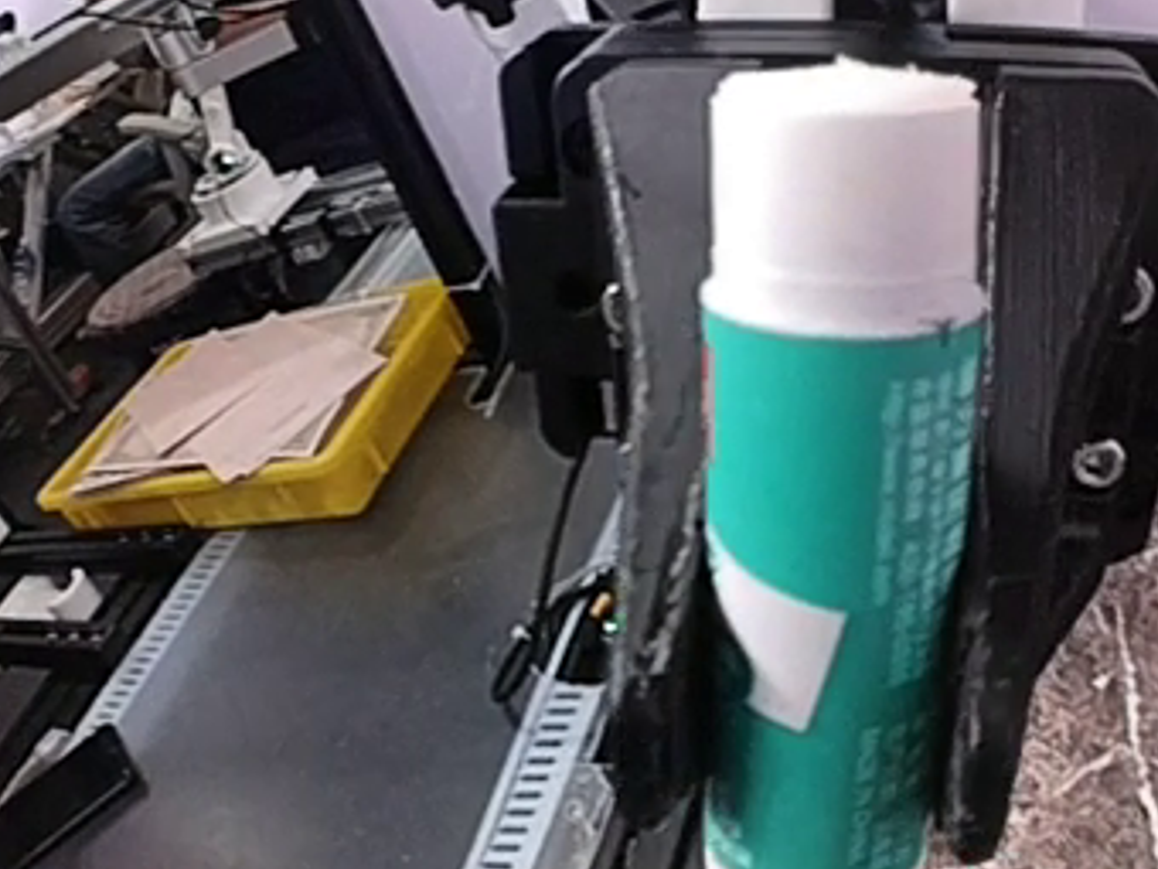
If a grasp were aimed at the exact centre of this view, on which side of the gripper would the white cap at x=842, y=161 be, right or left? right
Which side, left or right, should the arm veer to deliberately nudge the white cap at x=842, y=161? right
